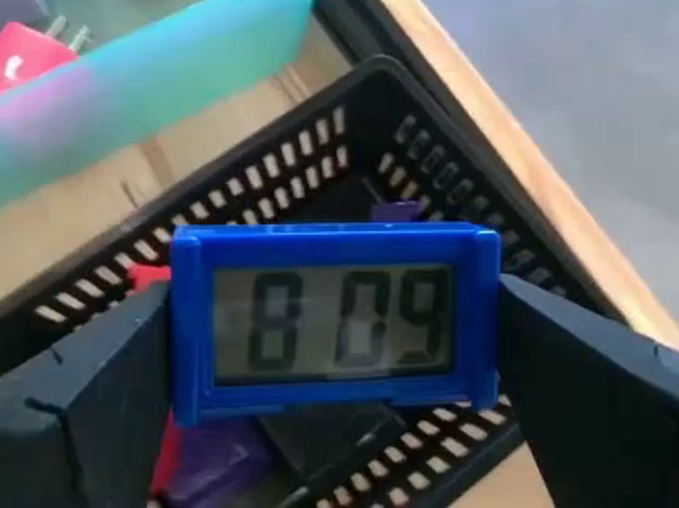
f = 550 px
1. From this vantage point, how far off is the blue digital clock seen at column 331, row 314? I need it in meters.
Roughly 0.094 m
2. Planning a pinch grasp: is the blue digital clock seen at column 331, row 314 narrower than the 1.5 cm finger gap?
No
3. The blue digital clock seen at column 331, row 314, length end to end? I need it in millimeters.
Roughly 56 mm
